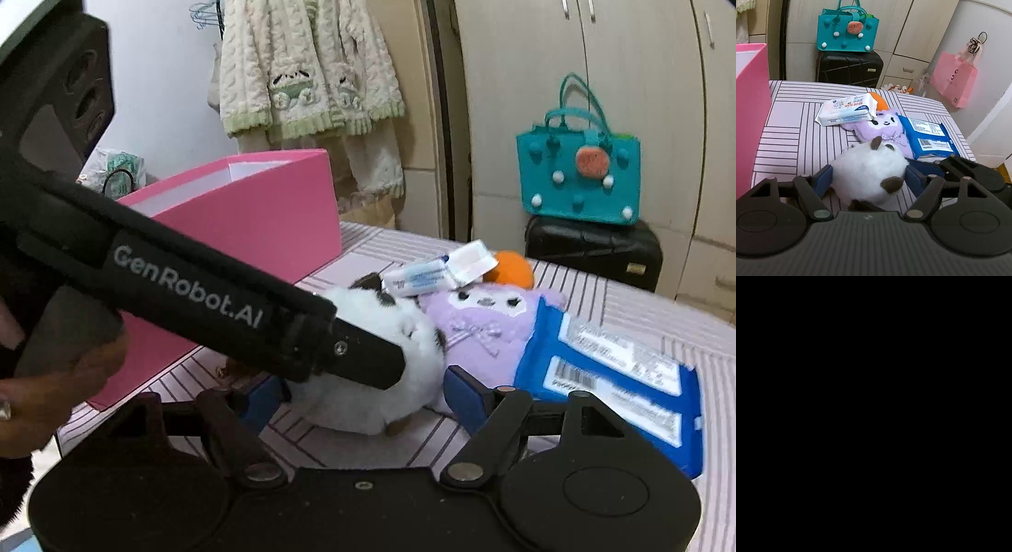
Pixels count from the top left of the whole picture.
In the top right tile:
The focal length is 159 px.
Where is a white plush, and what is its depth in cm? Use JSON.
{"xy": [870, 172], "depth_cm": 13.4}
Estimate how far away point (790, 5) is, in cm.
57.2
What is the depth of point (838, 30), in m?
0.634
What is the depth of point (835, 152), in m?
0.215
